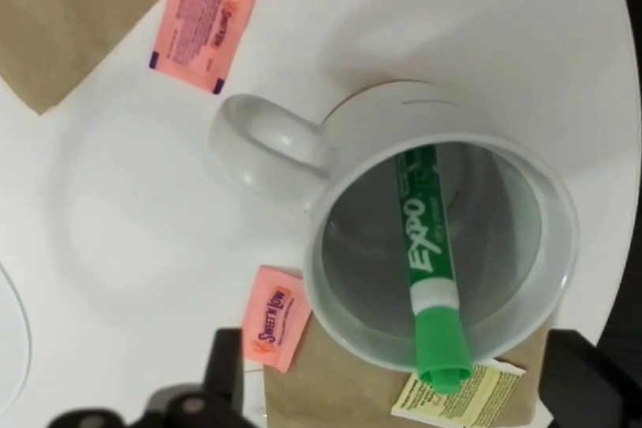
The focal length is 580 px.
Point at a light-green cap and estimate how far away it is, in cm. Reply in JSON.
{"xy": [445, 362], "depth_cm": 19.2}
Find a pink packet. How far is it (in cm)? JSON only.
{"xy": [275, 317], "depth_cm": 32.9}
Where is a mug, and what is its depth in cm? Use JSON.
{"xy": [318, 167], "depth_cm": 19.0}
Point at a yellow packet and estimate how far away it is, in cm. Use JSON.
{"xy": [465, 410], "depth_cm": 36.1}
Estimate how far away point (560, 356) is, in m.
0.151
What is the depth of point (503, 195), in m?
0.233
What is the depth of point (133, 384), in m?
0.356
